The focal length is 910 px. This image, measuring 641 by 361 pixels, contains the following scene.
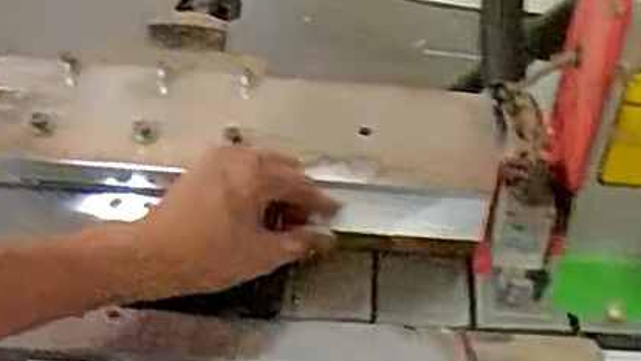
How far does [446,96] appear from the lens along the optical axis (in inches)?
26.64

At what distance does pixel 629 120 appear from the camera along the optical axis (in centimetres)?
44.7

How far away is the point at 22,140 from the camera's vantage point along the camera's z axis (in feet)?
2.113

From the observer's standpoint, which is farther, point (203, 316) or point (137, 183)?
point (137, 183)

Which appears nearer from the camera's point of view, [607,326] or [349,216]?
[607,326]

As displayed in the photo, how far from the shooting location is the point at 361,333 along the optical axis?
0.553 m

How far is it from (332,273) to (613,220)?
18.3cm

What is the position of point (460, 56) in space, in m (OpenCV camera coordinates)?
(0.132, -0.116, 0.841)

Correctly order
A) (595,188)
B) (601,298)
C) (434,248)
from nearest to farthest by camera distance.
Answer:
(595,188) → (601,298) → (434,248)

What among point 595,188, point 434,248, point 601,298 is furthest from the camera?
point 434,248

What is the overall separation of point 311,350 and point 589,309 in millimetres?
169

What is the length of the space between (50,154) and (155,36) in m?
0.193

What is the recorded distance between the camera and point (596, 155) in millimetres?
475

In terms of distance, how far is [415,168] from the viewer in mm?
635

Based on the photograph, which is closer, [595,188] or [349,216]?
[595,188]

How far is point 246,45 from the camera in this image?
0.924m

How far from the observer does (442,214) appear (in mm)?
608

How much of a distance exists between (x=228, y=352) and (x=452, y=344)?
0.135 metres

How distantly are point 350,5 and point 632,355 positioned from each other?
441 millimetres

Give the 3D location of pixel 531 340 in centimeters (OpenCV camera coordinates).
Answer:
(13.1, 9.9, 55.6)

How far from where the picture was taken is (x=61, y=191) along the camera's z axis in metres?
0.647

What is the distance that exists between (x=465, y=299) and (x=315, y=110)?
0.190 meters

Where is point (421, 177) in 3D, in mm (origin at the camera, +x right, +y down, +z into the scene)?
(71, -2, 630)
